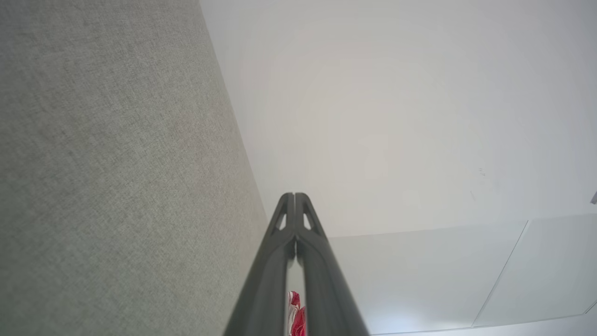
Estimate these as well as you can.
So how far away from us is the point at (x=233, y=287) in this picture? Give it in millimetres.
295mm
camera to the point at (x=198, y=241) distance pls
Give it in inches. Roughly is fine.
9in
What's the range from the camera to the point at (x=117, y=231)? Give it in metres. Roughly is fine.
0.15m
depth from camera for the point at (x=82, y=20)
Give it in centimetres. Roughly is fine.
14cm
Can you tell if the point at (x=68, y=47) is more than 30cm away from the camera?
no
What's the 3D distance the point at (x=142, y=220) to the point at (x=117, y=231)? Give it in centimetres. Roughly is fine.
2cm
